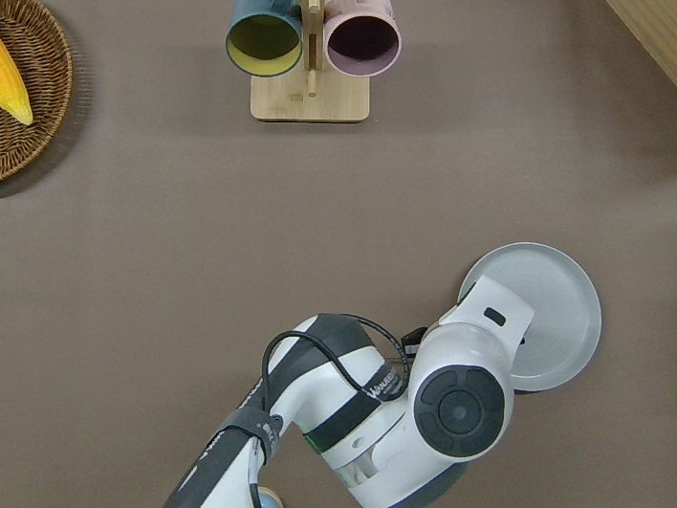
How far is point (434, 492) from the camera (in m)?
0.545
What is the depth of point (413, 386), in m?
0.517
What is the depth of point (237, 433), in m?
0.484
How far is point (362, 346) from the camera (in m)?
0.577
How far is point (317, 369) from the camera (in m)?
0.550
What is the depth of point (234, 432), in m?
0.486
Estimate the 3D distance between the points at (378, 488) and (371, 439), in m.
0.039
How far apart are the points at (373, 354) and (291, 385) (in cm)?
8.4
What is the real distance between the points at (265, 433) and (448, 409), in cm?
13.9
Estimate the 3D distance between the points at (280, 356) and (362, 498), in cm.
13.6
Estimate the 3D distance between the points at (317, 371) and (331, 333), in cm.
3.4
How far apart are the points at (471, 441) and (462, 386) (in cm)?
4.1
